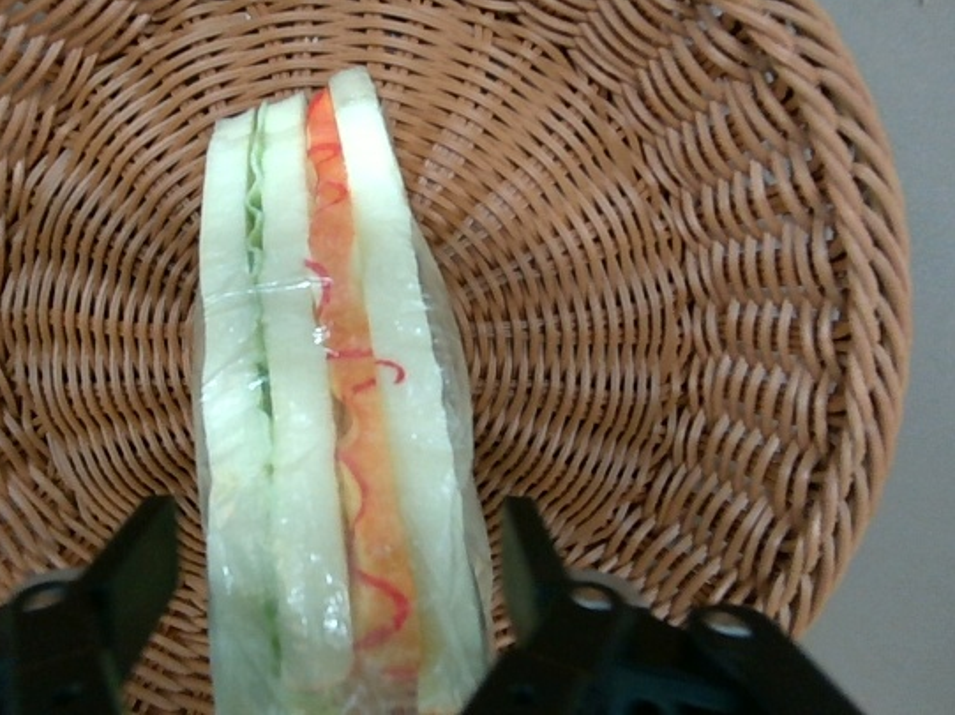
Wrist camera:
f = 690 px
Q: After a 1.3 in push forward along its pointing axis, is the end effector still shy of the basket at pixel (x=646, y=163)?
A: yes
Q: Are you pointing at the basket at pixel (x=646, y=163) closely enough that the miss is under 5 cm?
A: no
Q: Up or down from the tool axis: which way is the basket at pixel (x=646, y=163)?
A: up
